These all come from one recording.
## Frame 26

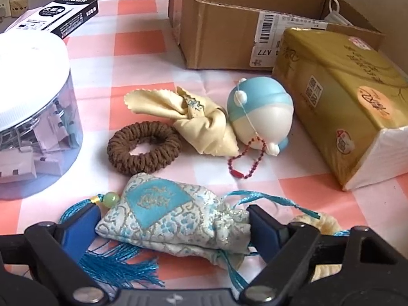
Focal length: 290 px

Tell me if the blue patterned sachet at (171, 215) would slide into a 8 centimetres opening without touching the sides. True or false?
true
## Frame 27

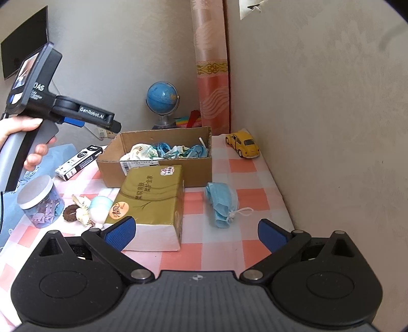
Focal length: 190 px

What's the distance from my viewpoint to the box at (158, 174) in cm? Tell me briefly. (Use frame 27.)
Around 30 centimetres.
